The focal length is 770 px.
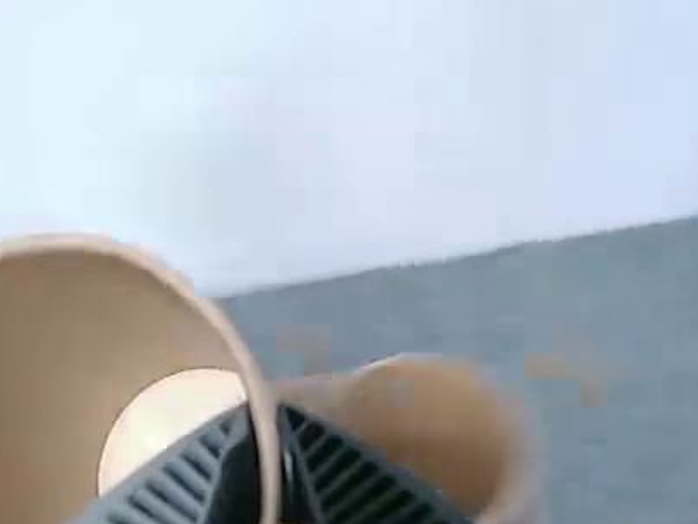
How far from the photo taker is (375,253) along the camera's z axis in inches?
24.38

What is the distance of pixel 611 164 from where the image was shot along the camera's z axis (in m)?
0.613

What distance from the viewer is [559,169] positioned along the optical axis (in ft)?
1.986

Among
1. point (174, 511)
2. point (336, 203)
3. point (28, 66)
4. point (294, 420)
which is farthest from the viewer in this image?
point (336, 203)

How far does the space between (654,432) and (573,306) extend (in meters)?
0.104

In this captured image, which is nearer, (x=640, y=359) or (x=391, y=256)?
(x=640, y=359)

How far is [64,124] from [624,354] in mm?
384

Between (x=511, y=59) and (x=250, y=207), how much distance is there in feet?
0.674

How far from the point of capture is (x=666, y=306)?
541mm

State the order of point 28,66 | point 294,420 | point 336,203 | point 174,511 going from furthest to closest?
1. point 336,203
2. point 28,66
3. point 294,420
4. point 174,511

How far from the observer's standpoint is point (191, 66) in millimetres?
477

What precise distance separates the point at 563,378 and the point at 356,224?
0.640ft

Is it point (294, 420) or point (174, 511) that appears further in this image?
point (294, 420)

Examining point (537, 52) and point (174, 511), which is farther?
point (537, 52)

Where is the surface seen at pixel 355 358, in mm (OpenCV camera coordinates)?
(4, 62, 494)

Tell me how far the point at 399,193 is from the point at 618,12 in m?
0.187

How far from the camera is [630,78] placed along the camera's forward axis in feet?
1.833

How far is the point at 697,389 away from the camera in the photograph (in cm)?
49.4

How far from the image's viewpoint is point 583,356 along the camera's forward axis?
0.507 meters

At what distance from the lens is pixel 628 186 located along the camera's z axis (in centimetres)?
63.5

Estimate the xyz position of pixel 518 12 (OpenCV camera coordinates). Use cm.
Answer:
(10.7, -15.7, 50.4)

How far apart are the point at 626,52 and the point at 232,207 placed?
0.953 ft

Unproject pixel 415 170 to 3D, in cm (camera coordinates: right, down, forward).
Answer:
(4.9, -6.7, 57.6)
